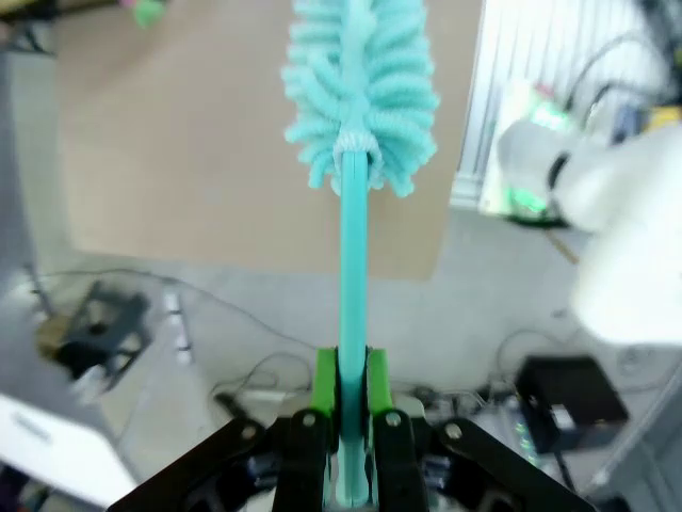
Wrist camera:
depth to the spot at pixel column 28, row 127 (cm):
124.4
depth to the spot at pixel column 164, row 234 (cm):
54.3
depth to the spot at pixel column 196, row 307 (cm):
168.7
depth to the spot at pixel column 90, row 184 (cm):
50.2
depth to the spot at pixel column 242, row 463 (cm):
8.9
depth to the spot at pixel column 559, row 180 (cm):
43.0
